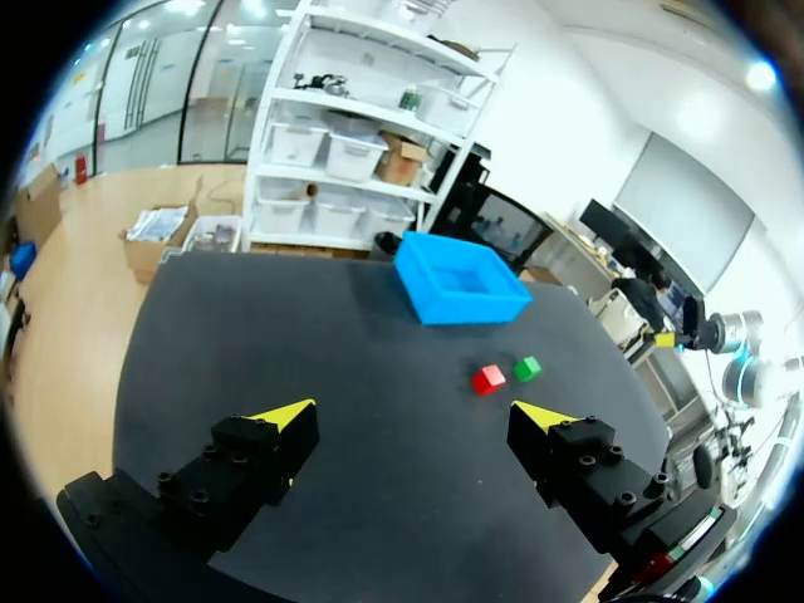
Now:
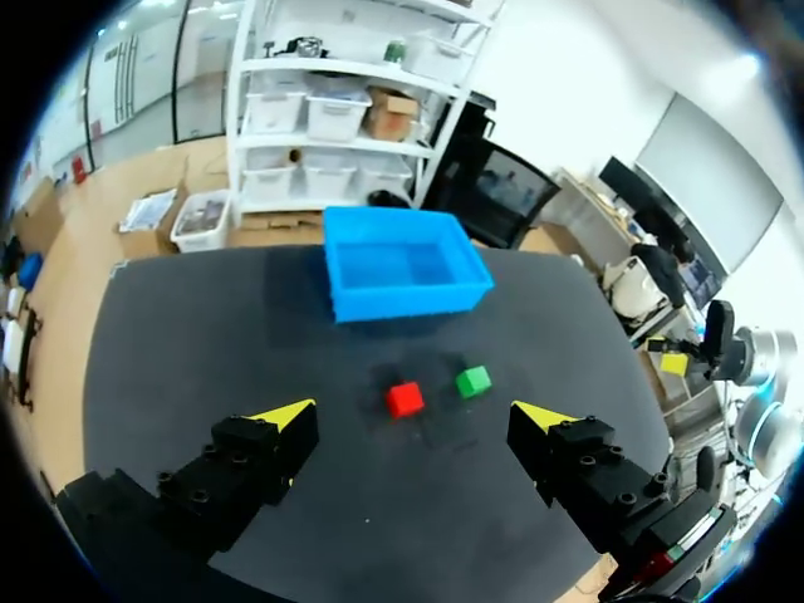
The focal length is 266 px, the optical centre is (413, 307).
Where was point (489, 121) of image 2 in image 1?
[484, 169]
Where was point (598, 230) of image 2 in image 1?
[579, 269]
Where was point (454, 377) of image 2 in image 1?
[511, 367]
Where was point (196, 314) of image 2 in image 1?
[289, 305]
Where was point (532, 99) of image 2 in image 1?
[521, 149]
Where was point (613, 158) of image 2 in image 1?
[593, 201]
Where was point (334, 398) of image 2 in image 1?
[435, 380]
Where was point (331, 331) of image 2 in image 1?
[418, 329]
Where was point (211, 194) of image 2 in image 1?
[221, 218]
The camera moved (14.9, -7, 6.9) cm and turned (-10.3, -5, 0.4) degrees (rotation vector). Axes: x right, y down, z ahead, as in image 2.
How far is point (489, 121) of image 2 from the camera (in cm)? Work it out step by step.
Match in image 1: (484, 169)
Lens distortion: too large to triangulate
Depth by eye ~ 142.3 cm
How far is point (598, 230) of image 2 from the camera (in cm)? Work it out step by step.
Match in image 1: (579, 269)
Lens distortion: too large to triangulate
Depth by eye ~ 242.6 cm
